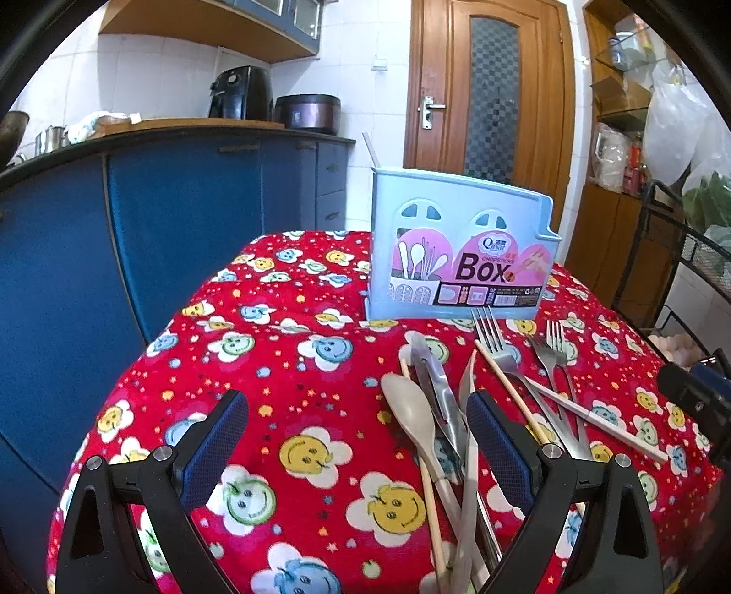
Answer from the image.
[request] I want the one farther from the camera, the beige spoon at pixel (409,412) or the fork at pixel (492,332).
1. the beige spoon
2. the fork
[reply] 2. the fork
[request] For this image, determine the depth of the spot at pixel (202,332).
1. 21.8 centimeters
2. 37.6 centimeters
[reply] 1. 21.8 centimeters
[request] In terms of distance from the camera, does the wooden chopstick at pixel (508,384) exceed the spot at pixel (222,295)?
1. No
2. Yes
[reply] 1. No
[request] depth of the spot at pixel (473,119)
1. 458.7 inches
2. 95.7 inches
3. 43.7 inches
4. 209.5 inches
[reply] 3. 43.7 inches
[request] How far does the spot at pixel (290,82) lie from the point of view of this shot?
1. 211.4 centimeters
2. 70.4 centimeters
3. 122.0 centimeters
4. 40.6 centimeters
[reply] 3. 122.0 centimeters
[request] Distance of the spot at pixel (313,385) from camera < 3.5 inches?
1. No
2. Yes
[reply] 1. No
